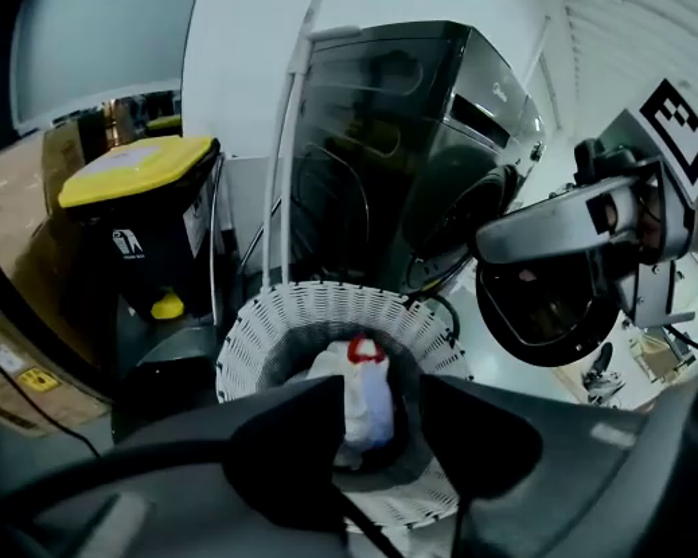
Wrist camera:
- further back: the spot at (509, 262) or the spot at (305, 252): The spot at (305, 252).
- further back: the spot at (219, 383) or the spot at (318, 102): The spot at (318, 102).
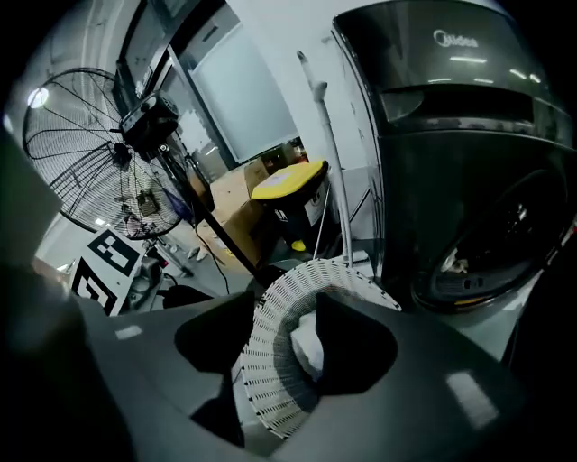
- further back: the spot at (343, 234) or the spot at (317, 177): The spot at (317, 177).
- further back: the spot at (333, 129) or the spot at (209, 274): The spot at (209, 274).
